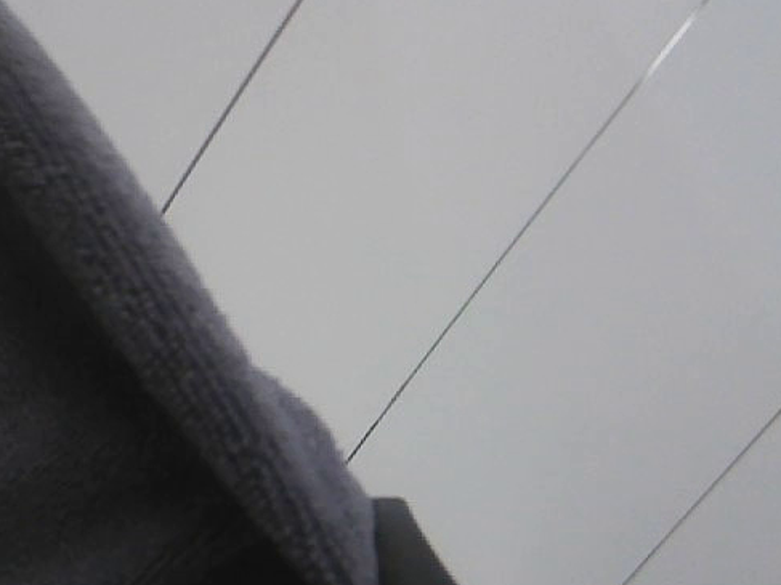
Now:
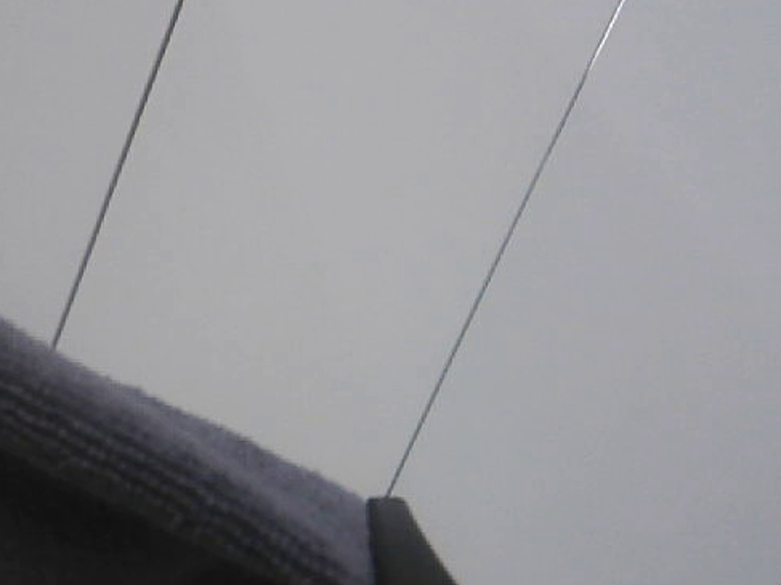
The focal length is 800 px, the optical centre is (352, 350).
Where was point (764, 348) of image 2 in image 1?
[677, 209]
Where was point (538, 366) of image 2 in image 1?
[528, 193]
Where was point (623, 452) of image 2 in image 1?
[569, 266]
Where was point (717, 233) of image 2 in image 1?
[667, 122]
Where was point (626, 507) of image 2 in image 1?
[562, 305]
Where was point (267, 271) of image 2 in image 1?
[361, 86]
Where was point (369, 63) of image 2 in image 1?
out of view
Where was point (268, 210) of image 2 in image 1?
[373, 40]
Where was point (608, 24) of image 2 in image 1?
out of view
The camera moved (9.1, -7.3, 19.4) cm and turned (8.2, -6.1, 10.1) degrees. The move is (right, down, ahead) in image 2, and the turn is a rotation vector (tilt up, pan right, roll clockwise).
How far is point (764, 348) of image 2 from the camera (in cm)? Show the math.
In image 1: (677, 209)
Lens distortion: small
Without the rotation = (677, 209) rotated by (-8.2, 6.1, -10.1) degrees = (752, 257)
Parallax in y = 257 - 348 = -91 px
Pixels from centre = 257 - 350 = -93 px
Depth = (focal length * move down - pixels from centre * move ahead) / parallax = (800 * (-7.3) - (-93) * 19.4) / (-91) = (-5840 - (-1804.2)) / (-91) = -4035.8 / (-91) = 44.3 cm
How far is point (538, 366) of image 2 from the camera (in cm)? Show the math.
In image 1: (528, 193)
Lens distortion: small
Without the rotation = (528, 193) rotated by (-8.2, 6.1, -10.1) degrees = (594, 270)
Parallax in y = 270 - 366 = -96 px
Pixels from centre = 270 - 350 = -80 px
Depth = (focal length * move down - pixels from centre * move ahead) / parallax = (800 * (-7.3) - (-80) * 19.4) / (-96) = (-5840 - (-1552)) / (-96) = -4288 / (-96) = 44.7 cm
